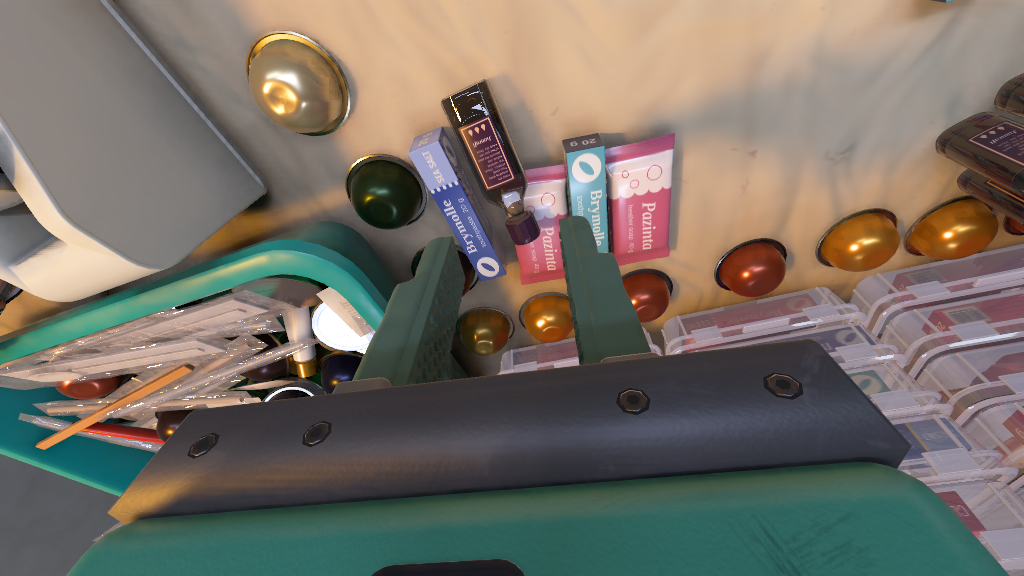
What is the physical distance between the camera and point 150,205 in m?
0.200

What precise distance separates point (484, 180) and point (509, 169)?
1.7 cm

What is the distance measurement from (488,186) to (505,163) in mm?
18

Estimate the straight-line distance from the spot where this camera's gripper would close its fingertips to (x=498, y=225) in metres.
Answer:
0.154

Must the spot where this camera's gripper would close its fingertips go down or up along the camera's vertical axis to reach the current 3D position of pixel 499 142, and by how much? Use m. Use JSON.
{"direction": "up", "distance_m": 0.071}

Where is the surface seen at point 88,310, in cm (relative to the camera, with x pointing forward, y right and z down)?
(24.7, -26.5, 1.4)

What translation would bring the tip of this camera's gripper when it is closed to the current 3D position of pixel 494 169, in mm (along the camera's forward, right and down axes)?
(87, -10, -57)

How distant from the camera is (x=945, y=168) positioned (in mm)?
279

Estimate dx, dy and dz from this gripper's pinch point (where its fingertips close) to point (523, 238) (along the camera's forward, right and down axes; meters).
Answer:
(0.111, 0.008, -0.018)

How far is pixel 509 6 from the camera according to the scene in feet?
0.688

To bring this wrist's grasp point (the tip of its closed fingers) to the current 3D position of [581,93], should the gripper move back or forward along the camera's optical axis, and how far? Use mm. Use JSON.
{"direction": "forward", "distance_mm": 88}

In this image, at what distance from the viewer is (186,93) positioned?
0.229 meters

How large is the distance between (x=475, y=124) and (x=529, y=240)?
7.9cm

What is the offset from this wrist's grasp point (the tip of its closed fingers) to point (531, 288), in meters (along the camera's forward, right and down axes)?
(0.196, 0.018, 0.015)

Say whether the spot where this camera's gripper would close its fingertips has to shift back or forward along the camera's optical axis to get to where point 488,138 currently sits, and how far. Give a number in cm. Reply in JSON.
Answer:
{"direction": "forward", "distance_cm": 7.8}

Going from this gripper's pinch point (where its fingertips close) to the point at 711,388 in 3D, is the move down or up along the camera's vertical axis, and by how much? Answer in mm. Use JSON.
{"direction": "down", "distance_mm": 29}

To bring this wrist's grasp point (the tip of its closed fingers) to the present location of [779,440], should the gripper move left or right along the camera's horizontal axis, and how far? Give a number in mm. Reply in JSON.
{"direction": "right", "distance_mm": 34}

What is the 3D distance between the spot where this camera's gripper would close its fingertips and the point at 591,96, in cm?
14.4

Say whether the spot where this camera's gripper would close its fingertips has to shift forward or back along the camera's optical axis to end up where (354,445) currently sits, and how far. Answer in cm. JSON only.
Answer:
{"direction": "back", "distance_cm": 9.1}

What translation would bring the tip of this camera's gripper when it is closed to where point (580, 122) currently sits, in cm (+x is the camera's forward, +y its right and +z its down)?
(10.0, 4.4, -9.1)
